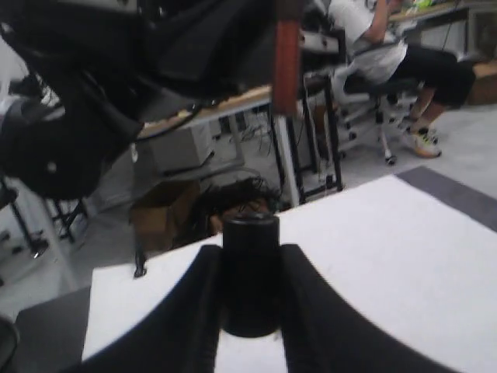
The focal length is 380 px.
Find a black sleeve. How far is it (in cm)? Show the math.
Pixel: (250, 287)
Edge pixels: (252, 213), (252, 337)
Span in the image = 337 - 213 = 124 px
True span: about 3.4 cm
Depth = focal length * true span / span in the image = 380 * 3.4 / 124 = 10.4 cm
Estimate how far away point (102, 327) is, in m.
0.556
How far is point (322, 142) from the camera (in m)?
2.566
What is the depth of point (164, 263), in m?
0.674
